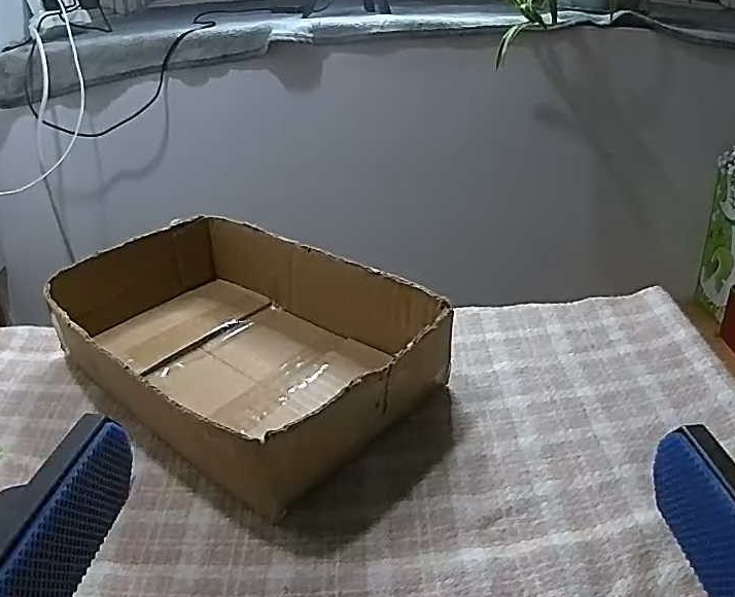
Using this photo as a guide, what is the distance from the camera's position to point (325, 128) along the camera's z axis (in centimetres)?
80.1

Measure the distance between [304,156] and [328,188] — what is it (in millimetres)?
55

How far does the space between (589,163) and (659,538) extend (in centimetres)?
65.3

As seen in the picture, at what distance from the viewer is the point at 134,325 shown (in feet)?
1.58

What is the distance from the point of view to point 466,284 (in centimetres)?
91.3

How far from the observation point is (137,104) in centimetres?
77.8

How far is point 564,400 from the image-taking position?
39.5 cm

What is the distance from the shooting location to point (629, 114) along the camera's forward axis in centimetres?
80.1

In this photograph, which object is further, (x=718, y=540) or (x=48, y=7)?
(x=48, y=7)

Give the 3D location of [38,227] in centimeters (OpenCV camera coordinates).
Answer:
(-49.4, -9.7, 85.8)

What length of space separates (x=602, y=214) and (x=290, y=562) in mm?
734

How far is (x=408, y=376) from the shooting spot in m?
0.36

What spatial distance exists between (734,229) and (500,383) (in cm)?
61.8

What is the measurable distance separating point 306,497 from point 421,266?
23.33 inches

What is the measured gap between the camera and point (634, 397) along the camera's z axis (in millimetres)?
391

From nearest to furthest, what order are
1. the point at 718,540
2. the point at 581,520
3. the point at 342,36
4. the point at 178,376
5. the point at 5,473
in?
the point at 718,540 → the point at 581,520 → the point at 5,473 → the point at 178,376 → the point at 342,36

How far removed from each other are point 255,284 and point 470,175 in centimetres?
42.5

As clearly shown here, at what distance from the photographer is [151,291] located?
50.5 centimetres

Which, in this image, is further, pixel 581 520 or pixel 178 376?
pixel 178 376

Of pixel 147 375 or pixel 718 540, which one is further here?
pixel 147 375

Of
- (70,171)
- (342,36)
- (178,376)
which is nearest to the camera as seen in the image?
(178,376)

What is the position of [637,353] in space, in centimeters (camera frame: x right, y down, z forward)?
(19.6, 4.3, 43.3)

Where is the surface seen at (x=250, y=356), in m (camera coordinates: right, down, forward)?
(-0.083, 0.042, 0.445)
